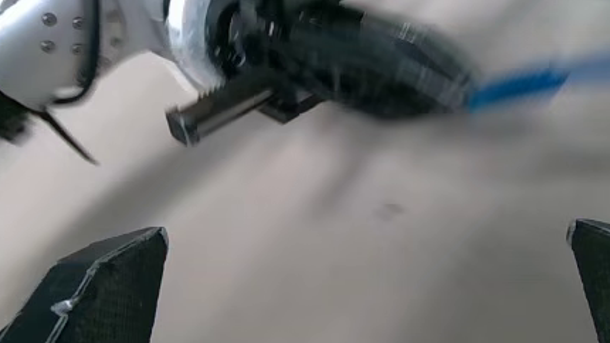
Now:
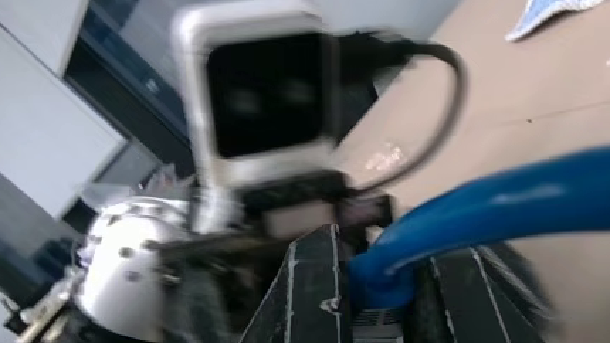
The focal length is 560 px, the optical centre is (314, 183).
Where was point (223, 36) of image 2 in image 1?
out of view
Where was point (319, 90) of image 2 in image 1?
moved
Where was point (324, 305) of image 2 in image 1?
on the gripper
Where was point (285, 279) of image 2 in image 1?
on the gripper
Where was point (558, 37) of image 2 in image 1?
out of view
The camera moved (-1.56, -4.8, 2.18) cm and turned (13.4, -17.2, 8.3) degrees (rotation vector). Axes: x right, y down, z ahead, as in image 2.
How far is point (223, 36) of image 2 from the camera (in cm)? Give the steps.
Match in image 1: out of view, so can't triangulate
Estimated depth ≈ 16.8 cm
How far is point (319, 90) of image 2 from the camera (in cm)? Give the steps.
Match in image 1: it moved, so can't triangulate
Estimated depth ≈ 17.8 cm
